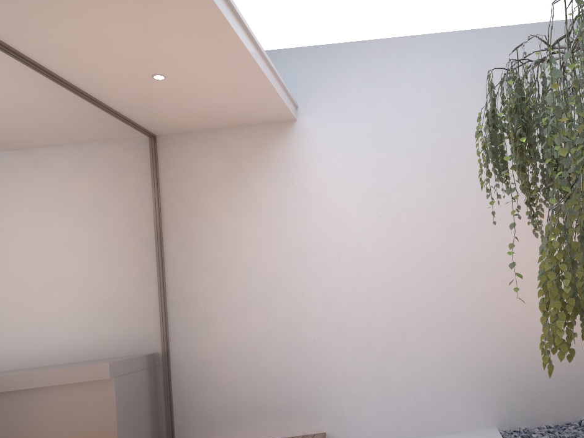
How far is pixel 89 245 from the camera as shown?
11.8ft

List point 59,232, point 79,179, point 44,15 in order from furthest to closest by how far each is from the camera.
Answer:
point 79,179 > point 59,232 > point 44,15

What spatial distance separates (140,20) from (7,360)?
1.74 m

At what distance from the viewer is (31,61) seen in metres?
3.34

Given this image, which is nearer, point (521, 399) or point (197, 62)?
point (197, 62)

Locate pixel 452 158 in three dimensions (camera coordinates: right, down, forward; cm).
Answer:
(124, -49, 405)

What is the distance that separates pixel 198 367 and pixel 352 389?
3.92 feet

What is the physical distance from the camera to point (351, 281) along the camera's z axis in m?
4.09

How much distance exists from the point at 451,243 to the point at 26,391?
9.02ft

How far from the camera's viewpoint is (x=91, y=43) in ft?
10.4

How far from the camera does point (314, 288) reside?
4.15 metres

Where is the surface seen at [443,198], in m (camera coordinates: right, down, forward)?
(1.17, -0.17, 4.02)

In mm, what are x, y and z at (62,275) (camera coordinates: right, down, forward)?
(-1221, 324, 3321)

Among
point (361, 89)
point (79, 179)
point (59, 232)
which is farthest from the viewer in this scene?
point (361, 89)

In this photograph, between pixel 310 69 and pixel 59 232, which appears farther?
pixel 310 69

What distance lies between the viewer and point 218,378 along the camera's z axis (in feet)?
13.8

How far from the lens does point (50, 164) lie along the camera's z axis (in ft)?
11.0

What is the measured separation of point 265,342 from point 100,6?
2.45m

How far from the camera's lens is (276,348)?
163 inches

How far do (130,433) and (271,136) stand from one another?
233cm

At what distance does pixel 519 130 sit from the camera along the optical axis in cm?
182

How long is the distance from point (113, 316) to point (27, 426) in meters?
0.91
